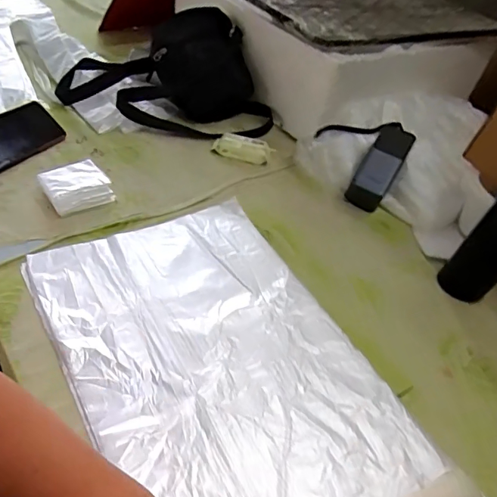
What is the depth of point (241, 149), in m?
0.746
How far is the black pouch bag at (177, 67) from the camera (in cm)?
79.7
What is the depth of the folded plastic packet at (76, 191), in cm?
63.4
